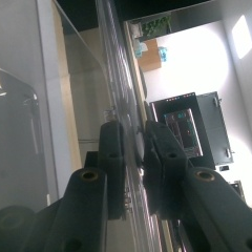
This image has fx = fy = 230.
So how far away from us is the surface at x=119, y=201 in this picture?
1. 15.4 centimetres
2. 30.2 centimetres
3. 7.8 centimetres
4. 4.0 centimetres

3

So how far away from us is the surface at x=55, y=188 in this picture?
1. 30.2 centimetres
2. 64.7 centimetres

1

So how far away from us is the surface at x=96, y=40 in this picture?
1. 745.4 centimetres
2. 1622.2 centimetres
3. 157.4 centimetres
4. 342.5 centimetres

3

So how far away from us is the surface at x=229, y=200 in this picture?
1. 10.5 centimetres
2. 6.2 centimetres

2

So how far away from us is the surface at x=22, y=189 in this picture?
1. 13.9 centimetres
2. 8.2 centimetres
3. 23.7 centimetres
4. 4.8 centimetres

3

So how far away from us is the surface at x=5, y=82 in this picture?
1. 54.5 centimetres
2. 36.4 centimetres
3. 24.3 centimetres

3

